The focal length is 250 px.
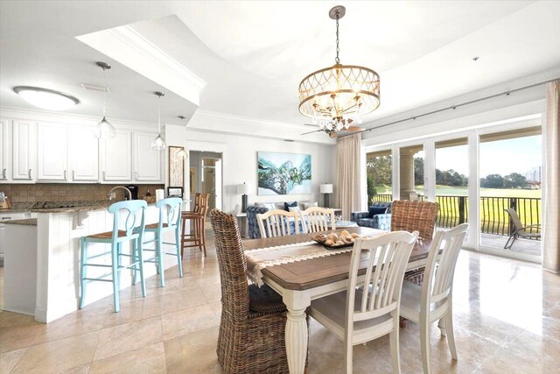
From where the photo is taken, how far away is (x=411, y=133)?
207 inches

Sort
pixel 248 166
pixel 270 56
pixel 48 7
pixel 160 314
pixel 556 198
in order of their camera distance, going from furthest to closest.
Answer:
pixel 248 166 > pixel 556 198 > pixel 270 56 > pixel 160 314 > pixel 48 7

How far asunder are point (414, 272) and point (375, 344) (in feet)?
2.39

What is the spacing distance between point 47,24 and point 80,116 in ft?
9.23

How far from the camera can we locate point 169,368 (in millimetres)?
1616

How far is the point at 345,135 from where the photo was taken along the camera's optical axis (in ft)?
22.9

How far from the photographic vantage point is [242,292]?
1.43m

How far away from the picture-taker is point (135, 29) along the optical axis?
2.46 meters

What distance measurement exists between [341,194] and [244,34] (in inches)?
210

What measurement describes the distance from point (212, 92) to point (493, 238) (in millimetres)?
5569

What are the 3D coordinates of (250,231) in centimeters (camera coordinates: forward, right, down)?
(542, -64, 98)

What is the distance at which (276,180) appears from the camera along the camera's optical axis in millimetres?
6711

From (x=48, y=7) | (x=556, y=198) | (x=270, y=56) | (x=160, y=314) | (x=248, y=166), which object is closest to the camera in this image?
(x=48, y=7)

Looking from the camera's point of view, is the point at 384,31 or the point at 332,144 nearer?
the point at 384,31

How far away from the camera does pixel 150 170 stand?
4.85 metres

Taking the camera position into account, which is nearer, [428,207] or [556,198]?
[428,207]

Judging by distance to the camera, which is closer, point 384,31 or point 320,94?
point 320,94

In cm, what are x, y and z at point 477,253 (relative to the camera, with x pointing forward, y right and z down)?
(434, 346, 117)

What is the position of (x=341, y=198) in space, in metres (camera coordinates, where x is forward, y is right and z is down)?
(6.98, 1.74, 0.32)

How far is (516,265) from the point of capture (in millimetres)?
3627

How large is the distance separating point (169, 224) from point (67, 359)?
1635 mm

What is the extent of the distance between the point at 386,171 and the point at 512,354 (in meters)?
4.77

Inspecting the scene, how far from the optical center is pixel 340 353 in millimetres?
1762
